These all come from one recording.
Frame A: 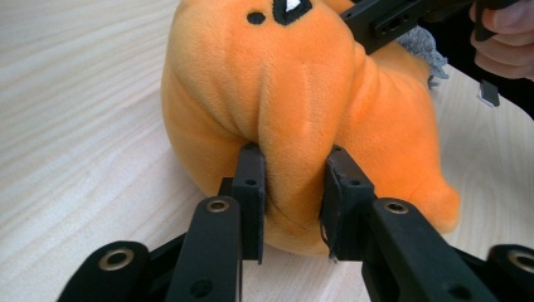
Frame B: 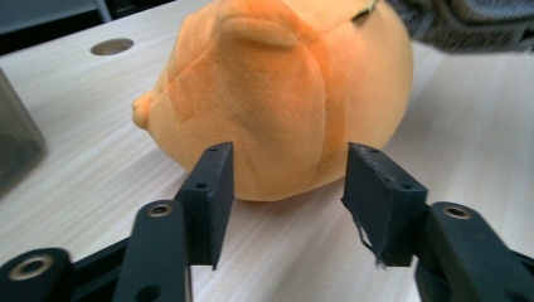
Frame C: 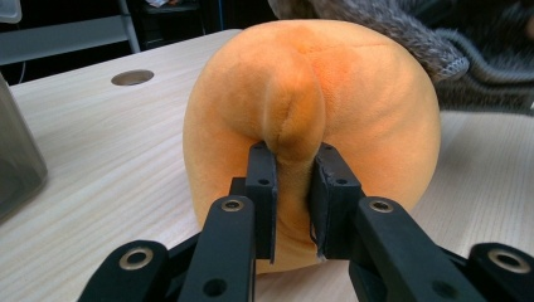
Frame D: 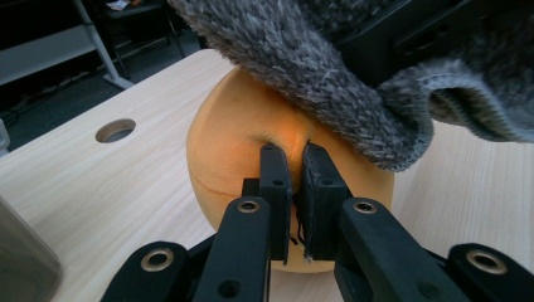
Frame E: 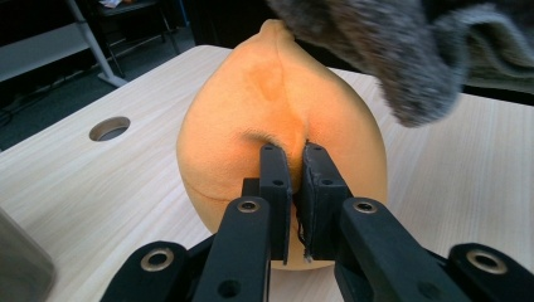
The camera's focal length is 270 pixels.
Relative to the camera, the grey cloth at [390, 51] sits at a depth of 11.5 centimetres.
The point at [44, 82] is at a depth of 184.1 centimetres.
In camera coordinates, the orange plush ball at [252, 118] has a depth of 10.9 centimetres.
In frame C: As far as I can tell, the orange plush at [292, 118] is 8.6 centimetres from the camera.
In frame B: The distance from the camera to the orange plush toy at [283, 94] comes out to 11.0 centimetres.
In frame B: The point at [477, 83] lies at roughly 25.1 centimetres from the camera.
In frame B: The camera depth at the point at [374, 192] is 8.1 centimetres.
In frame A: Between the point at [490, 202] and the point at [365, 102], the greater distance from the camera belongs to the point at [490, 202].
